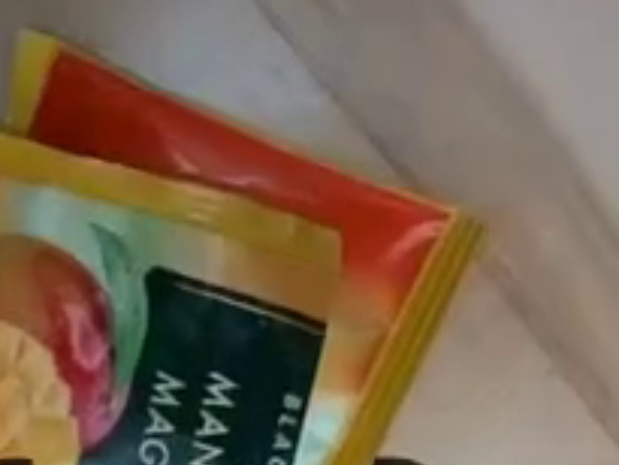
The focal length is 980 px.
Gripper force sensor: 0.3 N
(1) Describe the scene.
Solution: Two colourful packets overlap on a pale surface. The front one shows a mango and a dark label with white lettering, and the one behind is mostly red with yellow edges. A greyish band runs diagonally across the upper right.
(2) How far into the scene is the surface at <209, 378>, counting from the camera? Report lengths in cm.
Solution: 12.9 cm.
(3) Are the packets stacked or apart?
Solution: They are stacked, with one partly covering the other.
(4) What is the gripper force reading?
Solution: 0.3 N
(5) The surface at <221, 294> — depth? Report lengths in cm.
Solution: 12.8 cm.
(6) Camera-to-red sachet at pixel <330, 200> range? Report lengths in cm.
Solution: 12.8 cm.
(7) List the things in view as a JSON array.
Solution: ["sachet with mango picture", "red sachet with yellow edges", "pale surface", "greyish diagonal band"]
